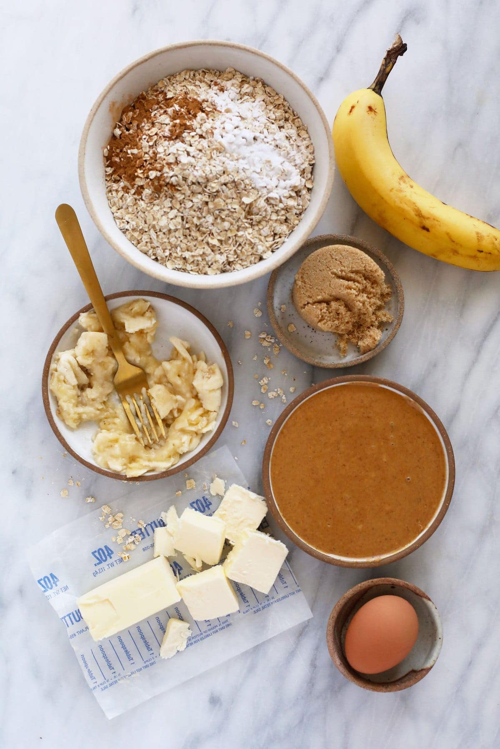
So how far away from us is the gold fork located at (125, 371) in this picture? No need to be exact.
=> 52 cm
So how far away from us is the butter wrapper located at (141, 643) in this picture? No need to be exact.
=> 55 cm
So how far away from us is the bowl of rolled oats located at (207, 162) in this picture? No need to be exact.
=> 46 cm
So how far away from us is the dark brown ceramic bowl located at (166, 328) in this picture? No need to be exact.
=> 54 cm
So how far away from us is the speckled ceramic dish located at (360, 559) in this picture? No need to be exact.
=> 52 cm
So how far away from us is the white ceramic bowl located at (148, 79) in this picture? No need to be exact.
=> 48 cm
